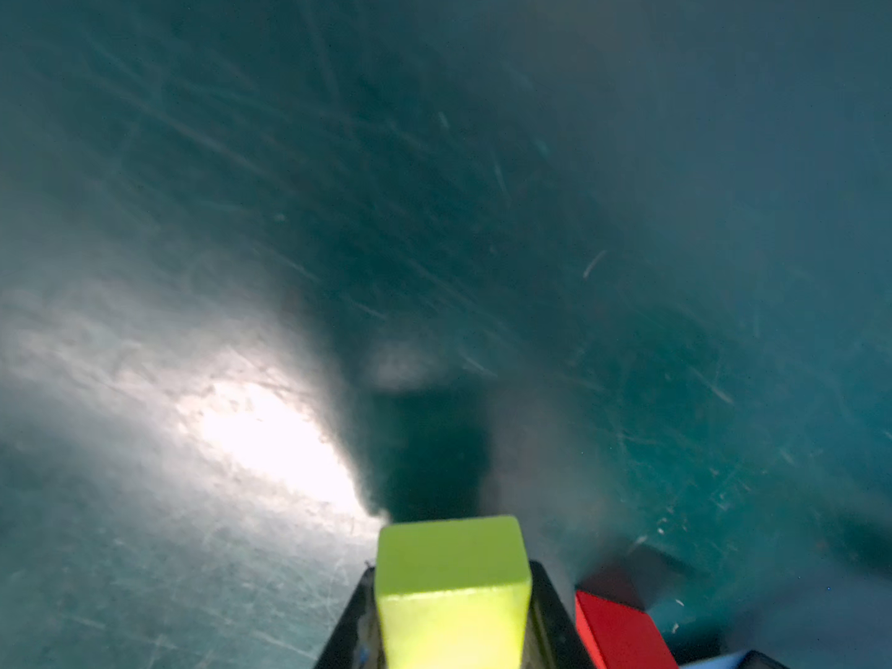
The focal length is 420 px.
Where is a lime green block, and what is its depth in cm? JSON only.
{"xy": [452, 569], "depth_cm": 7.9}
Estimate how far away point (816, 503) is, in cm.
13.6
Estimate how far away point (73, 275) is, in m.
0.07
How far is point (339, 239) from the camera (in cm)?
7.4
